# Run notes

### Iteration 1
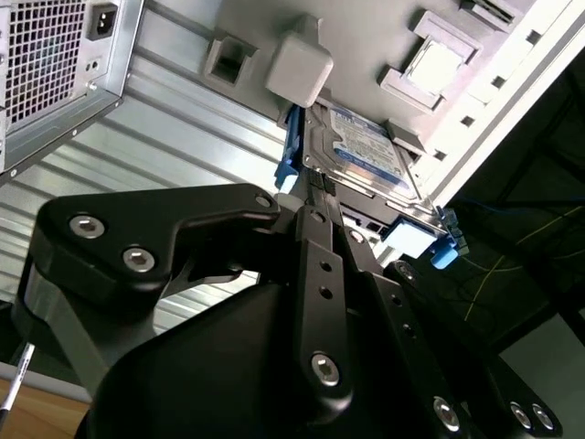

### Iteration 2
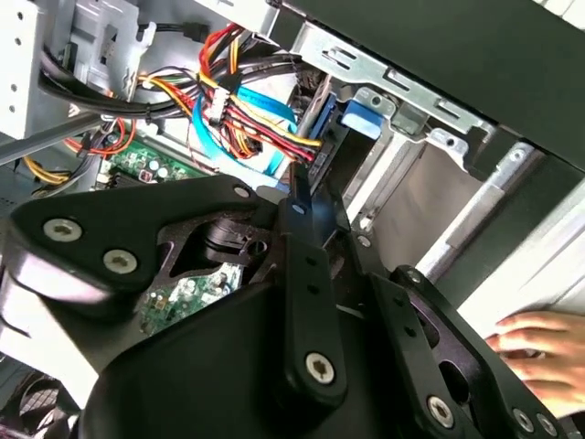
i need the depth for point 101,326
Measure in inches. about 2.7 in
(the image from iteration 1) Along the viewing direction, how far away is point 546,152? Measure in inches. about 45.4 in
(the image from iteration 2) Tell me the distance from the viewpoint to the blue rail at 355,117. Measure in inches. about 5.9 in
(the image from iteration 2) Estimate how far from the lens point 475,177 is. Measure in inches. about 5.9 in
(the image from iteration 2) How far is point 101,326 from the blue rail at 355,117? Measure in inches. about 4.7 in
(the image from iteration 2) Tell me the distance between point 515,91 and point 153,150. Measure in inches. about 11.2 in
